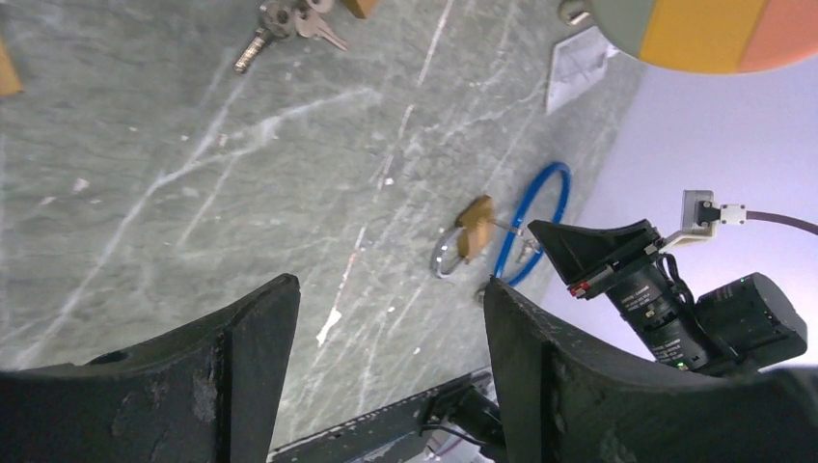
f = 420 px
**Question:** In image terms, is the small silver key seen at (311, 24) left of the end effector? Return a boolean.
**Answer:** True

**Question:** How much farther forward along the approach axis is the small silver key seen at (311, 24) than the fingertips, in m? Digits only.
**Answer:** 0.158

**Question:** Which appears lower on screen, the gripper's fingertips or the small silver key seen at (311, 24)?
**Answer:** The gripper's fingertips

